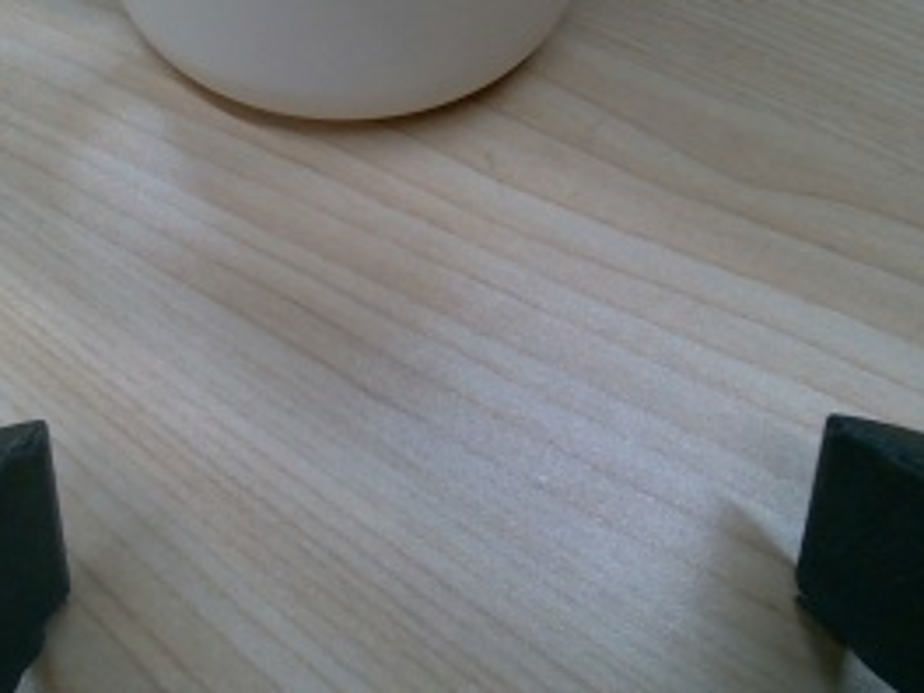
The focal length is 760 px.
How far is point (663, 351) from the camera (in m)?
0.110
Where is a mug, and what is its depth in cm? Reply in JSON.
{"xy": [320, 43], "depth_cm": 11.3}
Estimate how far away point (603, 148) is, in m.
0.128
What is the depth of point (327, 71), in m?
0.117
